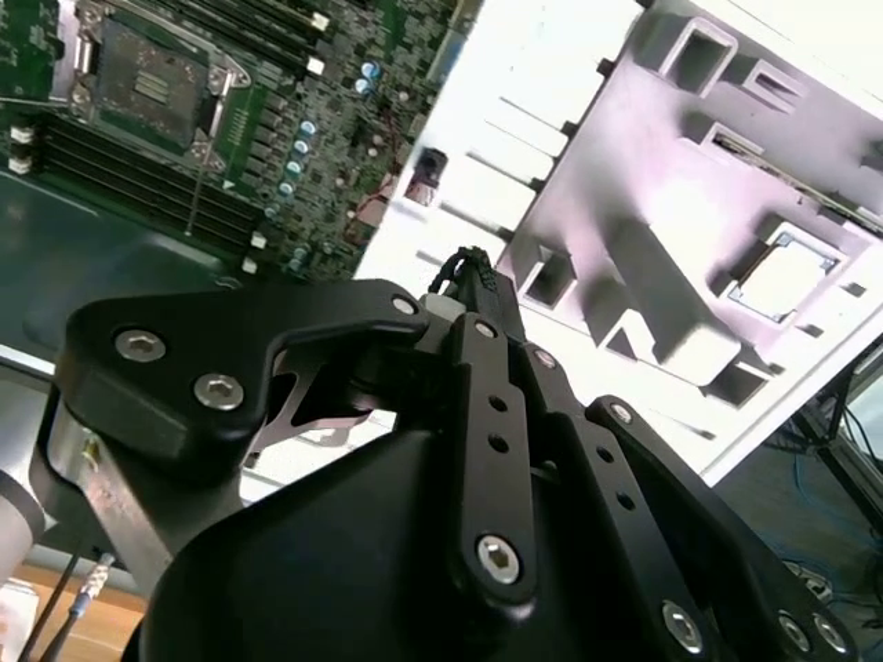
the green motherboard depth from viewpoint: 32.6 cm.
